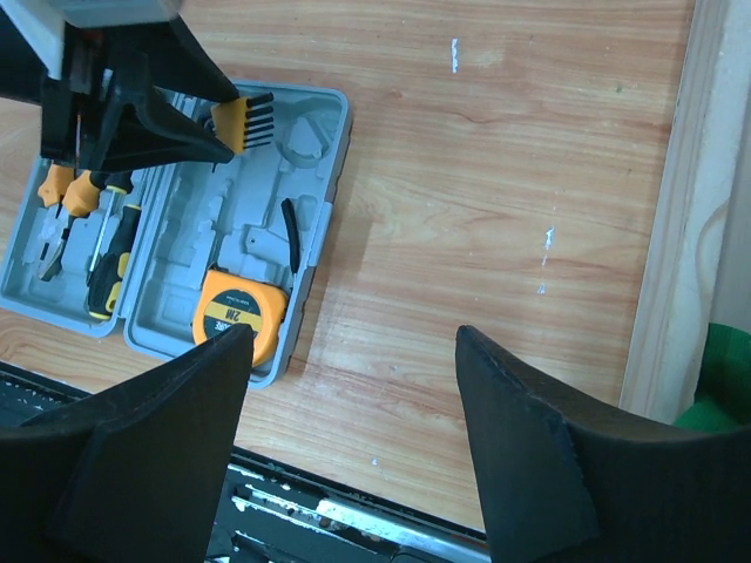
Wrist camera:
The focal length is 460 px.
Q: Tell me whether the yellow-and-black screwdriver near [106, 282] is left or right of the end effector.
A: Left, judging by the image.
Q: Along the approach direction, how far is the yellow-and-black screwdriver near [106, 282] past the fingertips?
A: 12.2 centimeters more.
